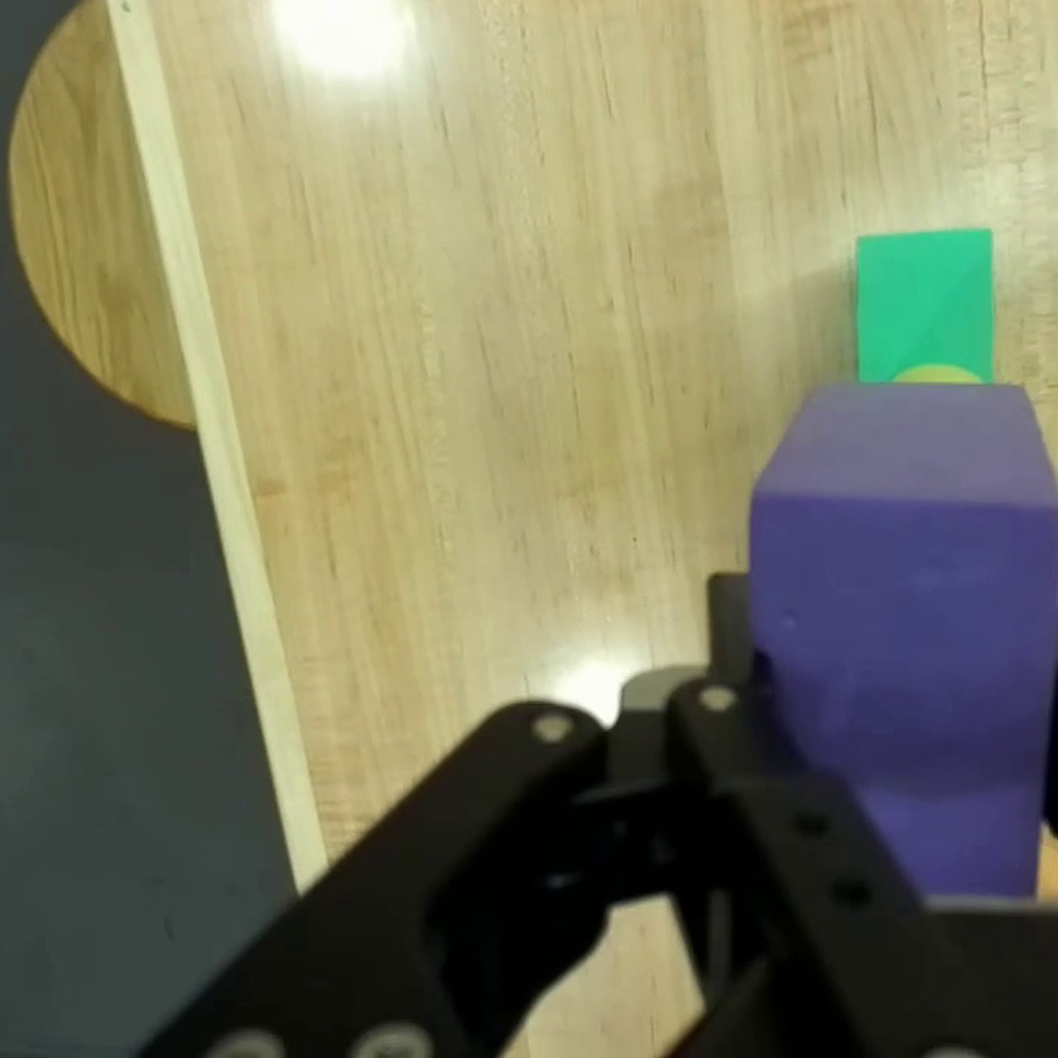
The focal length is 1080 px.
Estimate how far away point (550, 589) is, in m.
0.427
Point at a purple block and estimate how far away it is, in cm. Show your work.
Location: (908, 501)
Endpoints: (756, 639), (1057, 639)
Apparent size = 1057 - 756 = 301 px
Physical size ≈ 3.7 cm
Distance = focal length * physical size / apparent size = 1080 * 3.7 / 301 = 13.3 cm
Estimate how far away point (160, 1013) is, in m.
1.896
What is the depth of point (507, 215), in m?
0.400
